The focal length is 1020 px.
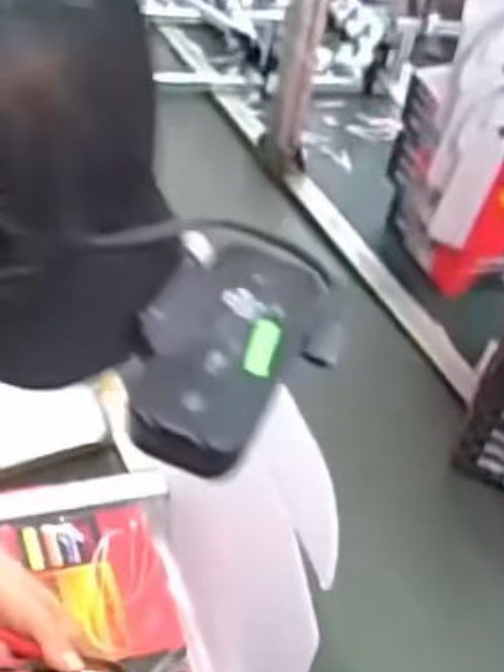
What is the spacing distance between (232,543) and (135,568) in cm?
12.0

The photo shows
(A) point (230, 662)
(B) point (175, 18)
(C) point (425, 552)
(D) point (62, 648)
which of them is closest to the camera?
(D) point (62, 648)

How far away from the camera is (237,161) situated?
1.647m

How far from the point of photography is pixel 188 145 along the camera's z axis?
1.629 m

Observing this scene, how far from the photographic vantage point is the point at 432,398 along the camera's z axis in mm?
1296

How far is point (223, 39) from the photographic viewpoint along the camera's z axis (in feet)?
6.489

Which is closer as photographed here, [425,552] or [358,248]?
[425,552]

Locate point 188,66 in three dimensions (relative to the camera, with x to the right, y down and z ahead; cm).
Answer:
(-12.3, -49.6, 199.0)

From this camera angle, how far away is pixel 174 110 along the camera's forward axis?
1770 millimetres

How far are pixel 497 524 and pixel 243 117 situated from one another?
958mm

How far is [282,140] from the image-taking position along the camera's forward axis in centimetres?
164.1

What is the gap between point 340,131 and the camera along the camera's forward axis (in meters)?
1.851

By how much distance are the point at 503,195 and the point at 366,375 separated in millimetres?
365

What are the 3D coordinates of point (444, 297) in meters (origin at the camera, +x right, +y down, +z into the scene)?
(0.270, -0.049, 1.495)

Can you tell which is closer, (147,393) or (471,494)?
(147,393)

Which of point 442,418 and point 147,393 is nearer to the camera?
point 147,393

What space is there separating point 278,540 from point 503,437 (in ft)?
1.570

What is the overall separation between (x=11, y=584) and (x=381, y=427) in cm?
56.2

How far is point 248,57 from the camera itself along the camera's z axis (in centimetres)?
189.7

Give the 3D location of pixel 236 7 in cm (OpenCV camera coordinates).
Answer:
(-3.6, -60.6, 202.2)

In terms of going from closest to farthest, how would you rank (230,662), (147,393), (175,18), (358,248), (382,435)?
(147,393) → (230,662) → (382,435) → (358,248) → (175,18)

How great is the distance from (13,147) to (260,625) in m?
0.550

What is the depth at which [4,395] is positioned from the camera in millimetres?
1076
